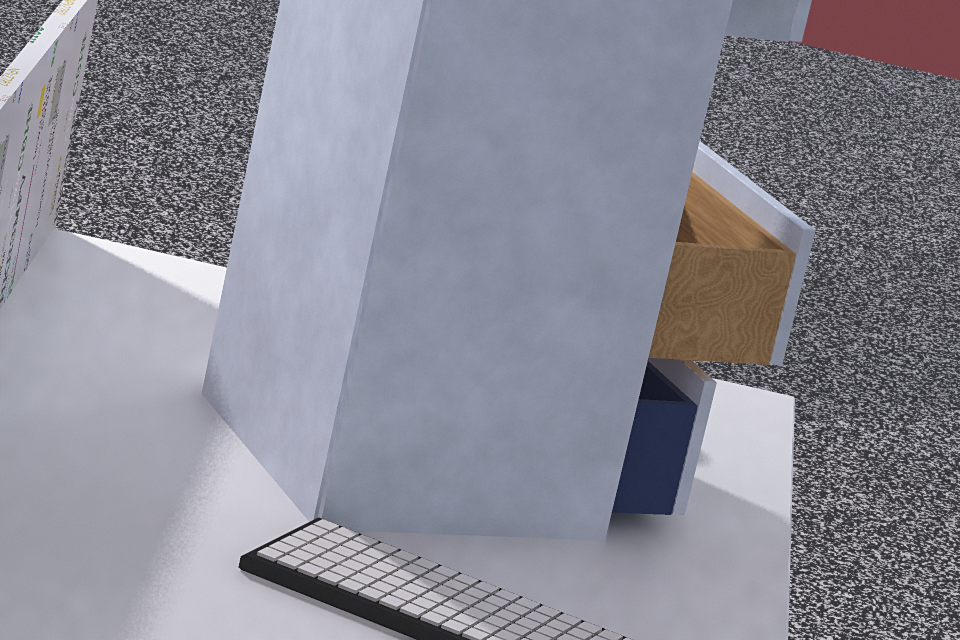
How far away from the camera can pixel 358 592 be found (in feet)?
10.589

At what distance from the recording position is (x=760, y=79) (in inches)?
310.28

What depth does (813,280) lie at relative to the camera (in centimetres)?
666.3

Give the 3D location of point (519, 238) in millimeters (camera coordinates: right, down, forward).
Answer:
(33, -68, 3347)

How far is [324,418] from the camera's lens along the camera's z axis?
337.1 cm

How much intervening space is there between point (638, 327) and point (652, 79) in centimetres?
22.3

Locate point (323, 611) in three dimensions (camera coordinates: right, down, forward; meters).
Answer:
(-0.125, 0.232, 3.212)

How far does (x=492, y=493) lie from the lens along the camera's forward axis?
135.03 inches

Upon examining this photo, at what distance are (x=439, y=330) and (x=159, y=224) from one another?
2901mm

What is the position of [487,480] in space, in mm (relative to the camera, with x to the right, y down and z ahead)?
(6, 136, 3423)

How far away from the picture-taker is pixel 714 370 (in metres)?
6.104

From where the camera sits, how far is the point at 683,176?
3.386 meters

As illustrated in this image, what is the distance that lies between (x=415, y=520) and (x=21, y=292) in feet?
1.858

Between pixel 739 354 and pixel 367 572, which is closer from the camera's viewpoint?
pixel 367 572

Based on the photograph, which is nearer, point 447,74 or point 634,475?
point 447,74

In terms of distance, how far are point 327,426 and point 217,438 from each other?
0.194 meters

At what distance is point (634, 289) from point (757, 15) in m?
0.253

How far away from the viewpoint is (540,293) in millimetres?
3374

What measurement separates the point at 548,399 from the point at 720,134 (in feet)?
13.274

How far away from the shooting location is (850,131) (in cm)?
764.5
